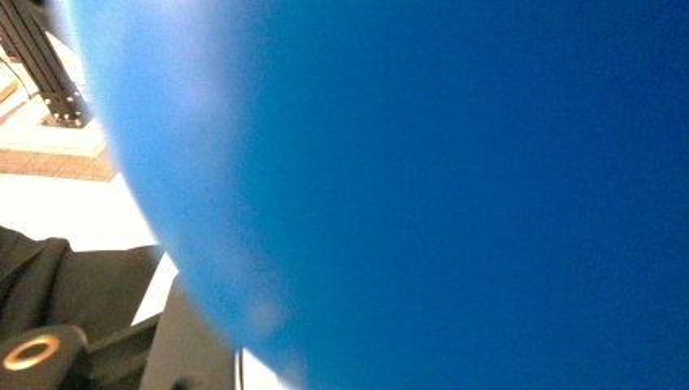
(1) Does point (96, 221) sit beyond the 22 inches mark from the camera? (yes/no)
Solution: Yes.
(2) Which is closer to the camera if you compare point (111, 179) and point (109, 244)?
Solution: point (109, 244)
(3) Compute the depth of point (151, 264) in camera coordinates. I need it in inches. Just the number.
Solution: 13.4
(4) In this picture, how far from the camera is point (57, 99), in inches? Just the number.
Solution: 51.0
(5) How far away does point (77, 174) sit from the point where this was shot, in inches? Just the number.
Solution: 46.2
